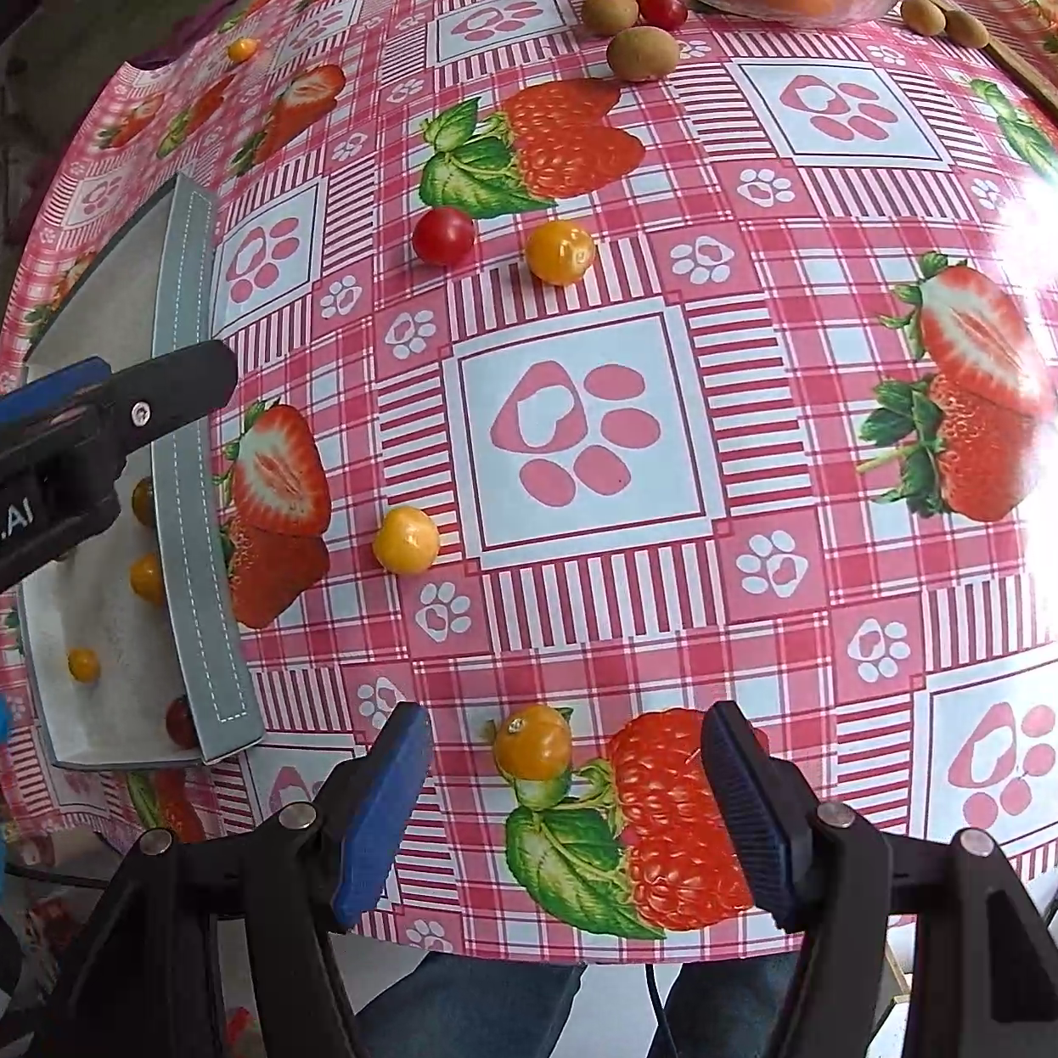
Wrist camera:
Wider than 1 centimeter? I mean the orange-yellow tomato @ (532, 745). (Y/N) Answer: Y
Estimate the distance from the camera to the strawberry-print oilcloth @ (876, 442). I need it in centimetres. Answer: 12.7 centimeters
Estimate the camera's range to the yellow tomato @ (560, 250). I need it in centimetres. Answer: 12.9 centimeters
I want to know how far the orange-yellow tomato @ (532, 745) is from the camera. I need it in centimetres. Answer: 13.7 centimeters
